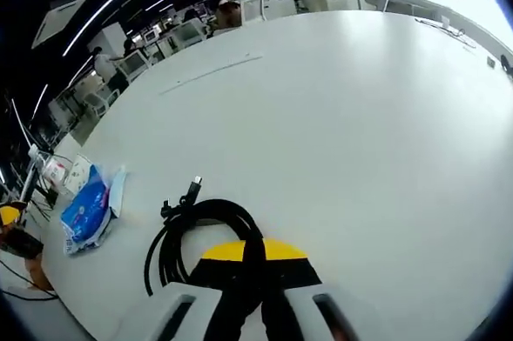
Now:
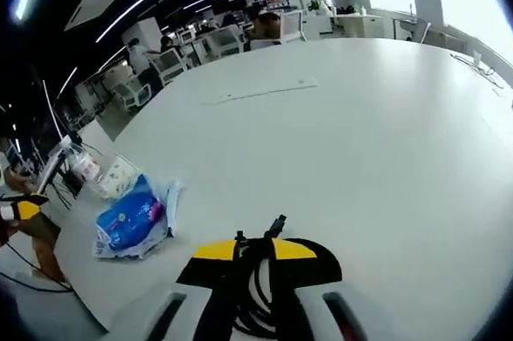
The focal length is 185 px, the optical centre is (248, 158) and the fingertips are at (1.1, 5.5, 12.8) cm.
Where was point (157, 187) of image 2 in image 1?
[108, 176]
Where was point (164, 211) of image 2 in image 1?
[109, 194]
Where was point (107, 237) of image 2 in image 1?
[71, 231]
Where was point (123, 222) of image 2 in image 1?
[83, 214]
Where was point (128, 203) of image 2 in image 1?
[85, 196]
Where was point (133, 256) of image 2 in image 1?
[90, 244]
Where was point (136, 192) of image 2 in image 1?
[90, 184]
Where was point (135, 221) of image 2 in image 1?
[91, 211]
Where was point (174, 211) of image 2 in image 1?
[121, 194]
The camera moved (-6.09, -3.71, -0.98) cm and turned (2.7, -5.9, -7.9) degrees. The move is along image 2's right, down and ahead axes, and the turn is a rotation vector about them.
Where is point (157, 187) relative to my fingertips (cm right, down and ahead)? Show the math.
Same point in image 1: (108, 176)
Lens distortion: too large to triangulate
Depth by eye ≈ 29.0 cm
Right of the camera ≈ -15.7 cm
Down from the camera ≈ 4.9 cm
Offset = (right, down, depth) - fingertips = (-15.7, 4.9, 29.0) - (1.1, 5.5, 12.8) = (-16.8, -0.6, 16.2) cm
Between the fingers? no
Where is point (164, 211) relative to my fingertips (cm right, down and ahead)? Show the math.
Same point in image 1: (109, 194)
Lens distortion: too large to triangulate
Depth by eye ≈ 24.3 cm
Right of the camera ≈ -12.3 cm
Down from the camera ≈ 7.8 cm
Offset = (right, down, depth) - fingertips = (-12.3, 7.8, 24.3) - (1.1, 5.5, 12.8) = (-13.4, 2.3, 11.5) cm
Between the fingers? no
